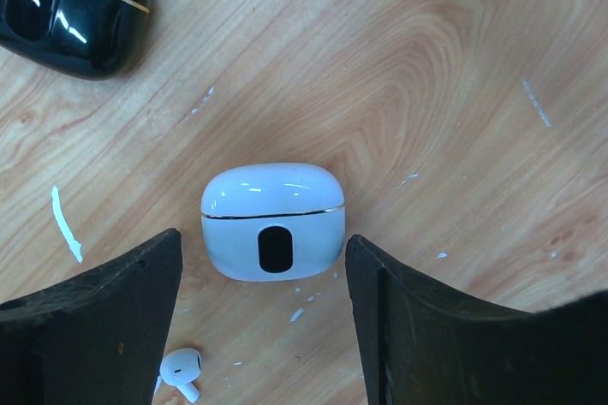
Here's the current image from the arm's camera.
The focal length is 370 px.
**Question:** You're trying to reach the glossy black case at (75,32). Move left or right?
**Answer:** left

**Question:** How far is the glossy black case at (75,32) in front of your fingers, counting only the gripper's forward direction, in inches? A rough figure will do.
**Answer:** 1

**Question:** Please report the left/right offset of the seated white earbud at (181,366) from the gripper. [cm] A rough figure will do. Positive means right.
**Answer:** -4

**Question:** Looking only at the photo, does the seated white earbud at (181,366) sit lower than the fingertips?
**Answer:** yes

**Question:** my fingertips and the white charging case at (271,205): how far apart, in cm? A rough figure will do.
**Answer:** 3

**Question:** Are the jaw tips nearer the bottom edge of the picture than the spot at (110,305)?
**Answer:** no

